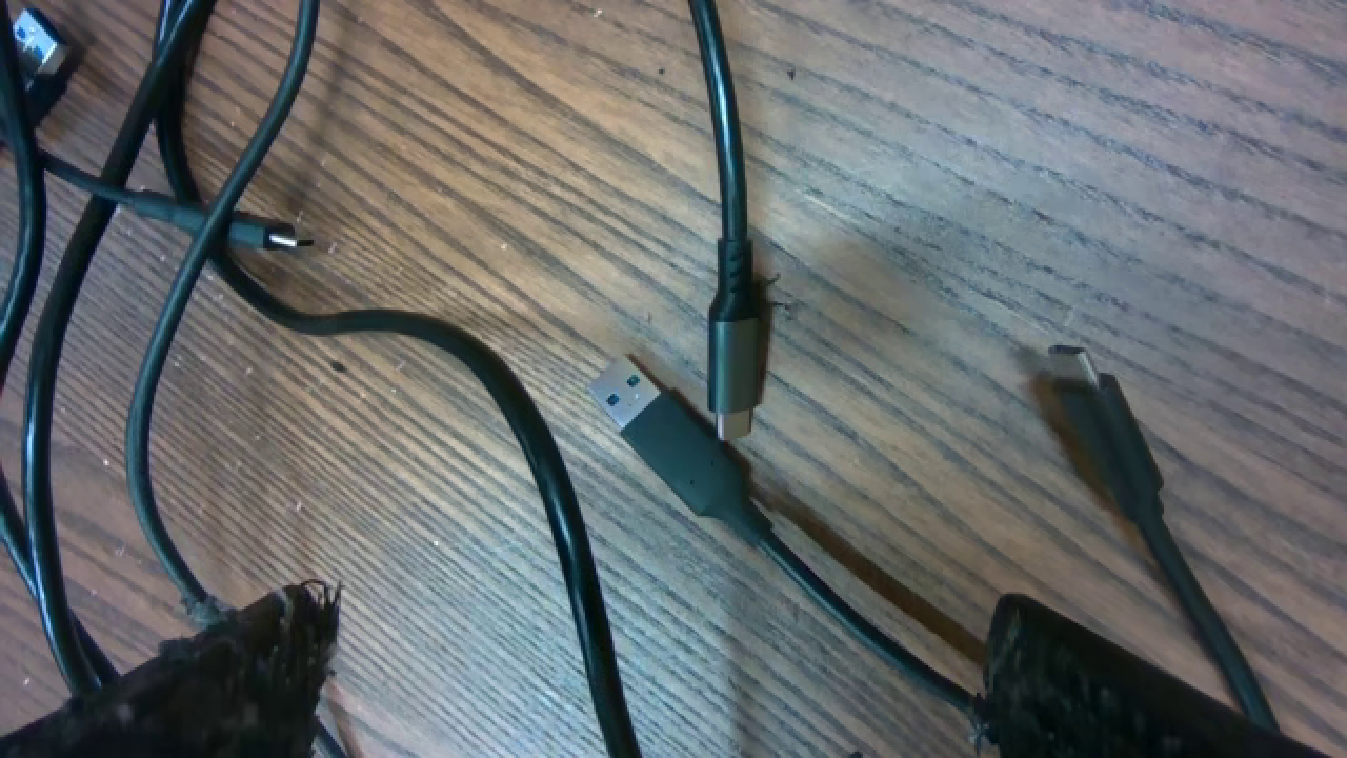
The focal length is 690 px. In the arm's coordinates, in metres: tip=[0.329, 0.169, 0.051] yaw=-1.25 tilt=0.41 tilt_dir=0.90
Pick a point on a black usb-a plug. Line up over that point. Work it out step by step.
Black usb-a plug: at (676, 443)
Spot straight below the gripper: (723, 521)
Gap right in the picture ≈ -0.011 m
Gap up in the picture ≈ 0.016 m
Picture right, in the arm's axes = (cos(yaw), sin(yaw)) = (cos(-1.25), sin(-1.25)) = (0.315, -0.949)
Picture up, in the arm's axes = (-sin(yaw), cos(yaw)) = (0.949, 0.315)
Move = gap right · picture right + gap up · picture up = -0.011 · (0.315, -0.949) + 0.016 · (0.949, 0.315) = (0.012, 0.015) m
New position = tip + move = (0.329, 0.169) + (0.012, 0.015) = (0.341, 0.184) m
Length of the move = √(0.012² + 0.015²) = 0.019 m
Already lined up (within 0.02 m)? 0.019 < 0.02, so yes
